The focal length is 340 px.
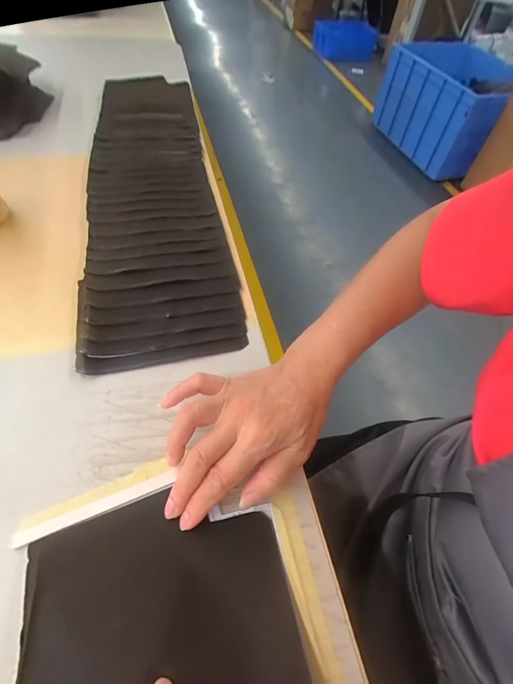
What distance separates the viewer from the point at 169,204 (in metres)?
0.477

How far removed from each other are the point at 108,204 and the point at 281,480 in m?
0.424

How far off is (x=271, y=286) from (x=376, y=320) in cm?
125.7

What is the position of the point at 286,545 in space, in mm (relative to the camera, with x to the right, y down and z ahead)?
(23, 156, 260)

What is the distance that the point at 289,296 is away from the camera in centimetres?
157.2

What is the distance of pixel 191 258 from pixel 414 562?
409 mm

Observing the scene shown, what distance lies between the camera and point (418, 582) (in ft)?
1.054

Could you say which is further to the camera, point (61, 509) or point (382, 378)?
point (382, 378)

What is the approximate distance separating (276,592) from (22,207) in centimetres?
54.4

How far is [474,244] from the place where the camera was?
0.274 m

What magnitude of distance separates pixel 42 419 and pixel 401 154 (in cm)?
233.5

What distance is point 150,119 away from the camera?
23.74 inches

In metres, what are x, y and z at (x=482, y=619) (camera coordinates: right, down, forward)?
(0.174, 0.215, 0.262)

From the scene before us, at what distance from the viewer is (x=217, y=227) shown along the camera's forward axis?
457 mm

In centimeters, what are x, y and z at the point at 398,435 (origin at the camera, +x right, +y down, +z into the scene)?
(18.0, 11.8, 42.9)

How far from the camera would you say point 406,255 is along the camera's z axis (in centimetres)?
33.7

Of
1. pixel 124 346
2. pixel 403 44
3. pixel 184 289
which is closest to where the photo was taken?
pixel 124 346

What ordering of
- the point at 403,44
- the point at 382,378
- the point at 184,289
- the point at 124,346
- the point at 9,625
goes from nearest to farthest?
1. the point at 9,625
2. the point at 124,346
3. the point at 184,289
4. the point at 382,378
5. the point at 403,44

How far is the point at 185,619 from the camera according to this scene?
22.3cm

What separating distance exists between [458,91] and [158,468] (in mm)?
2102

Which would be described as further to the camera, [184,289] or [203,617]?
[184,289]

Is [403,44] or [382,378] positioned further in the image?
[403,44]

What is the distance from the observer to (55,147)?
1.837 feet
